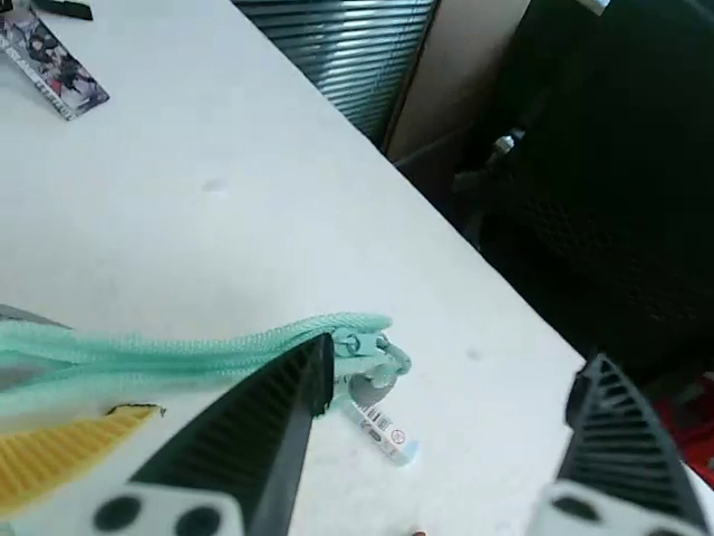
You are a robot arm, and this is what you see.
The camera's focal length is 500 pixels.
Query: How far does the camera sit from pixel column 170, row 367?
A: 10 in B: 18 in C: 33 in D: 5 in
Result: D
Query: Depth of pixel column 67, row 36 from the viewer?
A: 32 in B: 11 in C: 54 in D: 19 in
Result: D
Query: Please tell me the depth of pixel column 221, row 35 as seen from the camera.
A: 22 in B: 16 in
Result: A
